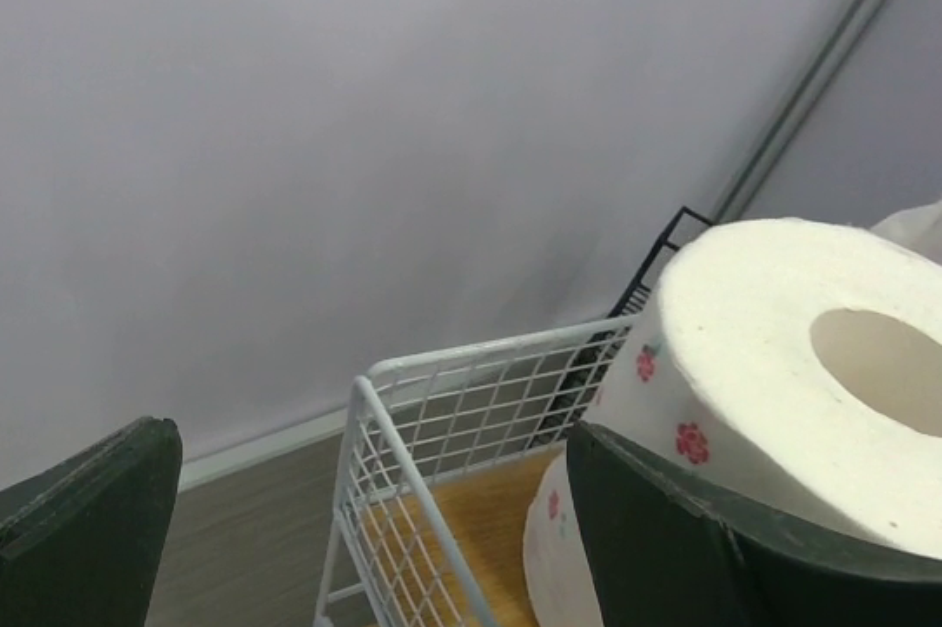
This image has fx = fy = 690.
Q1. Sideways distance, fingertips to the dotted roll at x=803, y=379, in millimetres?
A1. right by 93 millimetres

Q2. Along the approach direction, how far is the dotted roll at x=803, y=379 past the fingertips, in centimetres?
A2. around 0.6 centimetres

